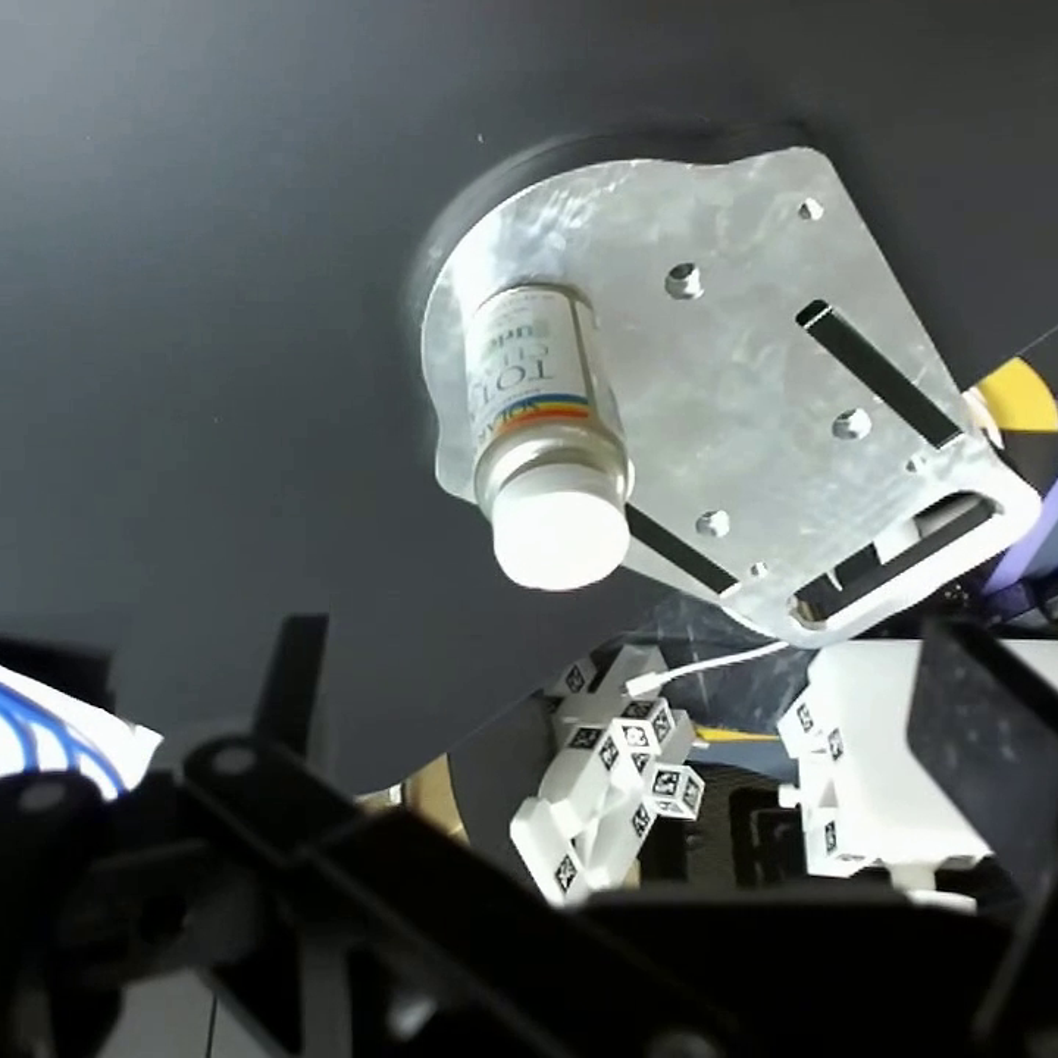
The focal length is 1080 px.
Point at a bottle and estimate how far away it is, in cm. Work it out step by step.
Location: (544, 413)
Endpoints: (473, 443), (620, 432)
Span in pixels = sqrt((620 - 473)**2 + (443 - 432)**2) = 147 px
True span ~ 4.5 cm
Distance from the camera = focal length * true span / span in pixels = 1080 * 4.5 / 147 = 33.1 cm
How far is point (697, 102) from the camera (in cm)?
35.8
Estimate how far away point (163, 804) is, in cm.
11.3
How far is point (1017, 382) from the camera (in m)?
0.71
